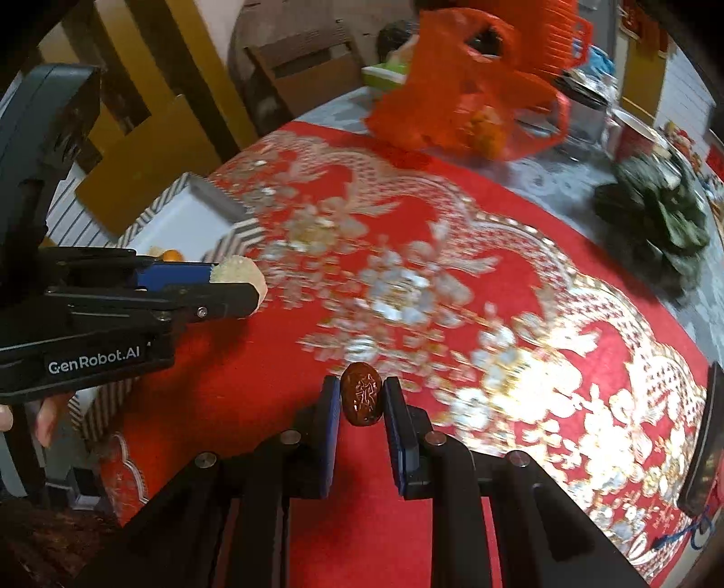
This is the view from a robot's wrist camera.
Give the depth of the dark brown wrinkled date at (361, 400) relative to the camera. Give it in inches.
4.4 in or so.
Which sits further from the lens, the spot at pixel (260, 366) or the spot at pixel (548, 426)?
It's the spot at pixel (260, 366).
Which is the far one, the spot at pixel (412, 192) or the spot at pixel (250, 298)?
The spot at pixel (412, 192), by depth.
